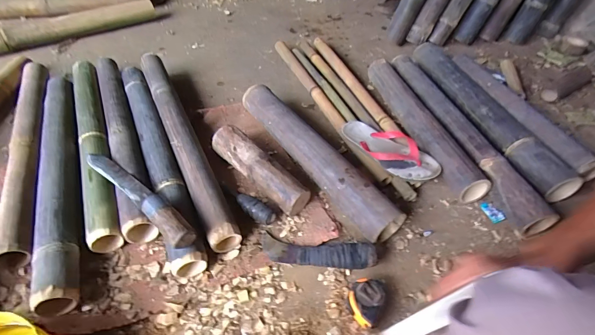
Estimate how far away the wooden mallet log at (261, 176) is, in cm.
70.0
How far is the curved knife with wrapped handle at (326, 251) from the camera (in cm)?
59.4
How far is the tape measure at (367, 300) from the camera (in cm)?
54.1
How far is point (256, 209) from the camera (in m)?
0.630
